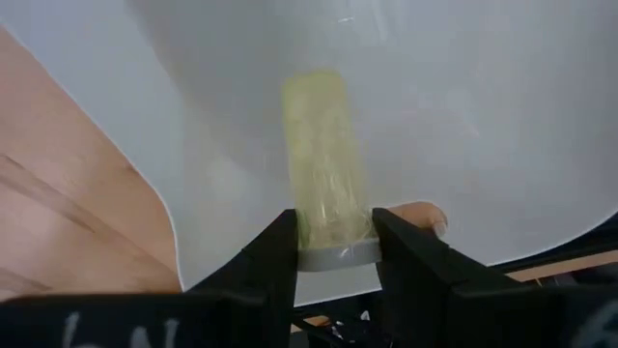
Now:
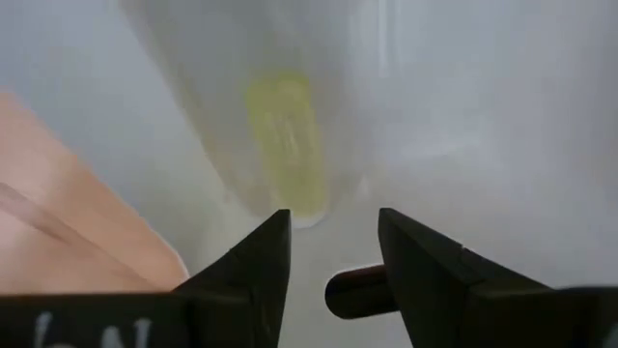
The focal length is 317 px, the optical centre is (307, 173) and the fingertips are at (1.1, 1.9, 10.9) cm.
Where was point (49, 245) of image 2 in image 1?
[81, 235]
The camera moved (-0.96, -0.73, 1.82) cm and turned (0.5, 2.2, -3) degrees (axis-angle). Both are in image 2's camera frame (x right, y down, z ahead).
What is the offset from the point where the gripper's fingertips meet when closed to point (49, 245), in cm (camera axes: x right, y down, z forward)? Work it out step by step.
In image 1: (81, 235)
Lens distortion: small
With the camera's turn undone = (81, 235) rotated by (-0.5, -2.2, 3) degrees = (59, 227)
Parallax in y = 227 − 245 = -18 px
Pixels from centre = 227 − 173 = 54 px
Depth = (focal length × move down − pixels from centre × move ahead) ÷ parallax = (317 × (-0.73) − 54 × 1.82) ÷ (-18) = (-231.41 − 98.28) ÷ (-18) = -329.69 ÷ (-18) = 18.3 cm
Right of the camera ≈ -15.1 cm
Down from the camera ≈ 4.2 cm
Offset = (right, down, depth) − fingertips = (-15.1, 4.2, 18.3) − (1.1, 1.9, 10.9) = (-16.2, 2.3, 7.4) cm
Between the fingers? no
